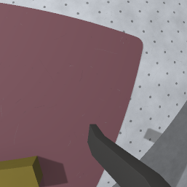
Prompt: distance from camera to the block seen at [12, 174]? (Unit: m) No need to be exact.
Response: approx. 0.26 m

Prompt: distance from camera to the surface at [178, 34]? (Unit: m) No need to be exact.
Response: approx. 0.32 m

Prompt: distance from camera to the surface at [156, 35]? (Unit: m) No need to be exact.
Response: approx. 0.32 m

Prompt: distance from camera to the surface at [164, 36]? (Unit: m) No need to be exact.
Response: approx. 0.32 m

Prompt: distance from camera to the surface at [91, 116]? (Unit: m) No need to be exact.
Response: approx. 0.31 m

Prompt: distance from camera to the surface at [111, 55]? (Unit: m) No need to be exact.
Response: approx. 0.31 m

